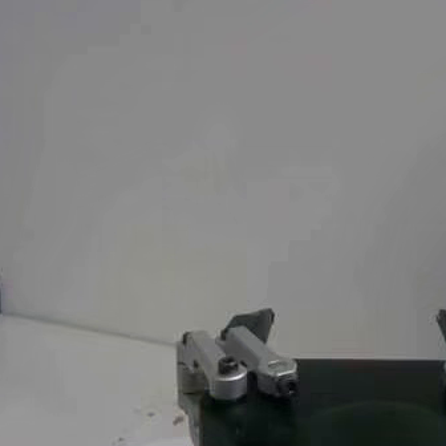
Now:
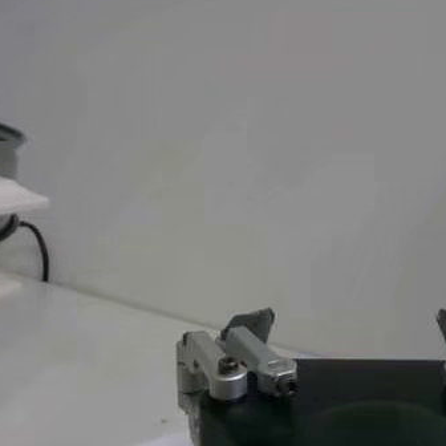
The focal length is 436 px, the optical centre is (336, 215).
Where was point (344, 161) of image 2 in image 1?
[286, 180]
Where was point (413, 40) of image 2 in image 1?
[343, 66]
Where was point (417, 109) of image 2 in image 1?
[350, 129]
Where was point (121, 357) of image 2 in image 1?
[77, 382]
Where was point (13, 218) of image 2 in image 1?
out of view
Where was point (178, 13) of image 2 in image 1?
[118, 46]
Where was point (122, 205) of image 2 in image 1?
[73, 232]
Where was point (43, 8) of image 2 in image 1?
out of view
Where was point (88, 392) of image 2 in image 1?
[44, 419]
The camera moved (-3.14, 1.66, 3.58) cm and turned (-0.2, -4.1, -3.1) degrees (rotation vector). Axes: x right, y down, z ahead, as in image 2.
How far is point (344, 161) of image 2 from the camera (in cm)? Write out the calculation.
Match in image 1: (286, 180)
Lens distortion: small
Without the rotation = (286, 180) rotated by (0.2, 4.1, 3.1) degrees = (319, 177)
Shift in x = 319 − 344 = -25 px
Pixels from centre = 319 − 336 = -17 px
Depth = (focal length × move right − pixels from centre × move ahead) ÷ shift = (436 × (-3.14) − (-17) × 3.58) ÷ (-25) = (-1369.04 − (-60.86)) ÷ (-25) = -1308.18 ÷ (-25) = 52.3 cm
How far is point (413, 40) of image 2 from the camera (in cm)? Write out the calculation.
Match in image 1: (343, 66)
Lens distortion: small
Without the rotation = (343, 66) rotated by (0.2, 4.1, 3.1) degrees = (382, 65)
Shift in x = 382 − 413 = -31 px
Pixels from centre = 382 − 336 = 46 px
Depth = (focal length × move right − pixels from centre × move ahead) ÷ shift = (436 × (-3.14) − 46 × 3.58) ÷ (-31) = (-1369.04 − 164.68) ÷ (-31) = -1533.72 ÷ (-31) = 49.5 cm
